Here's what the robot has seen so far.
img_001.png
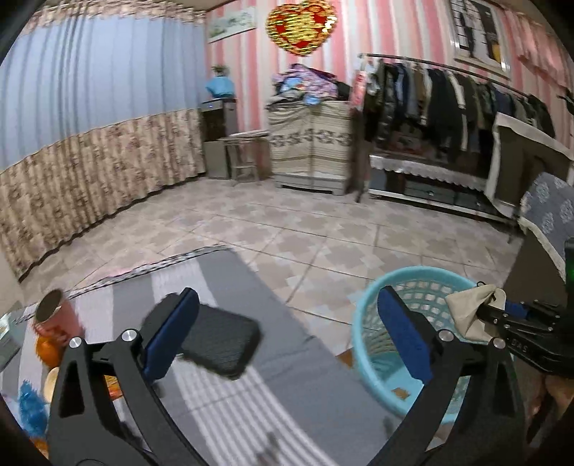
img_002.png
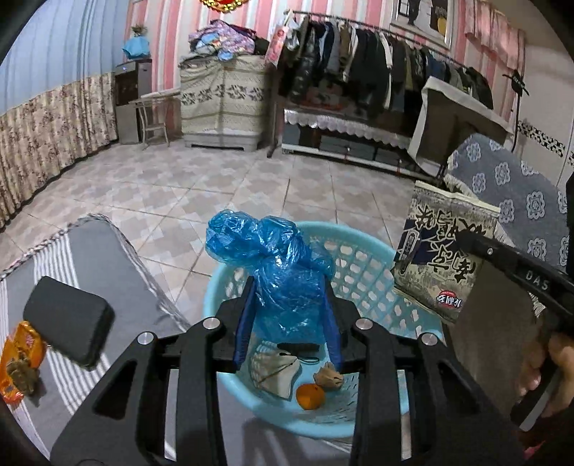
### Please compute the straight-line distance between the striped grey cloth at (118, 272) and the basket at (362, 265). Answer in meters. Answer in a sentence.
That's roughly 0.33 m.

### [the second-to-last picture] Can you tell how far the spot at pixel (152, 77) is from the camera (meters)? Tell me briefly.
About 1.73 m from the camera.

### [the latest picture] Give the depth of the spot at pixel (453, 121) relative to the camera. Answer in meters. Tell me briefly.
Somewhere near 1.27 m.

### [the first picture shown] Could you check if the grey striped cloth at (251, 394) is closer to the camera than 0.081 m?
Nope

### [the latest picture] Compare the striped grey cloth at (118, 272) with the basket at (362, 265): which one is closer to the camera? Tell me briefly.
Should be the striped grey cloth.

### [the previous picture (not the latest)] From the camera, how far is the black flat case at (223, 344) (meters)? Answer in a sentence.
I'd say 0.22 m.

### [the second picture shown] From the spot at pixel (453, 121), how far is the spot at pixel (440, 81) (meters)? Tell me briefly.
Looks like 0.36 m.

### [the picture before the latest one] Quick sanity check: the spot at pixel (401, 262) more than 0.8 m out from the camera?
Yep

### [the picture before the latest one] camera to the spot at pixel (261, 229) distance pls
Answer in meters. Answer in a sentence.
I'd say 1.49 m.

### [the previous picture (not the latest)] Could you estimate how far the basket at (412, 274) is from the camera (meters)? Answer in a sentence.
The depth is 0.31 m.

